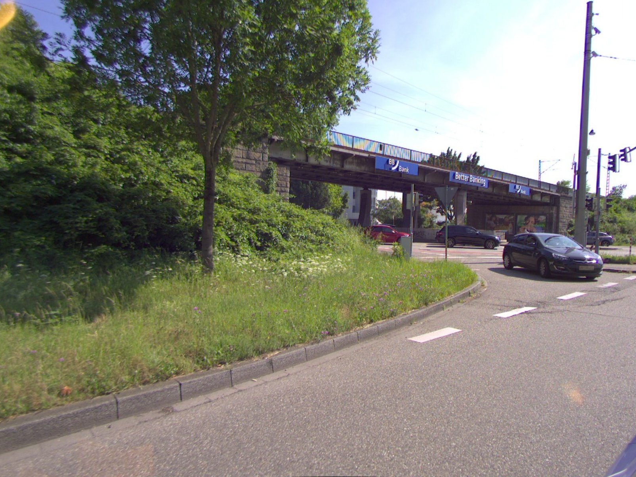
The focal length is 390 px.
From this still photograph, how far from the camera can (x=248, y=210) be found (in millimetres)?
13017

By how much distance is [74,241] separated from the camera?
873cm

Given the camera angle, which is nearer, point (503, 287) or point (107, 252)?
point (107, 252)

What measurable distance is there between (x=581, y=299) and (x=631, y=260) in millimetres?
13729

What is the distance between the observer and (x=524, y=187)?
43.5 meters

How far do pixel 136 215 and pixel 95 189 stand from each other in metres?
1.06

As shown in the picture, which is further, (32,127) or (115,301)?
(32,127)

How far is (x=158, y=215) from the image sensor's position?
9.53 m

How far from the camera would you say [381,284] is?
764 cm

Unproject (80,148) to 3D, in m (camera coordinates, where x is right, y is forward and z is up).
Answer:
(-7.19, 12.33, 2.63)

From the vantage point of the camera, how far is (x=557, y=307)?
7.78 metres

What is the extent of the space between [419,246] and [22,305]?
2654cm

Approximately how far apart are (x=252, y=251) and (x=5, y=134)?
6.83 metres

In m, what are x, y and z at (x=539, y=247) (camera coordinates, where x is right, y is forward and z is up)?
(7.75, 13.44, -0.29)

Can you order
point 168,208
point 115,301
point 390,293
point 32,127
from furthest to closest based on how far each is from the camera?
point 32,127, point 168,208, point 390,293, point 115,301

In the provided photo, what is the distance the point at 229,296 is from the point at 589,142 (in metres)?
21.0

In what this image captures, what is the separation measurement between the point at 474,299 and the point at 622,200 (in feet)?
230

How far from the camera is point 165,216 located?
9802mm

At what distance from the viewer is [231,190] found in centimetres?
1472

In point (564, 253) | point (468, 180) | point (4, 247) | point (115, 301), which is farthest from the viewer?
point (468, 180)

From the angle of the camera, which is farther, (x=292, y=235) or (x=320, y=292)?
(x=292, y=235)

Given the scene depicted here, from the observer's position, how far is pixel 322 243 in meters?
12.7

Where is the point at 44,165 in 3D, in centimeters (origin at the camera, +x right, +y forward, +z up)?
(-735, 1098, 189)
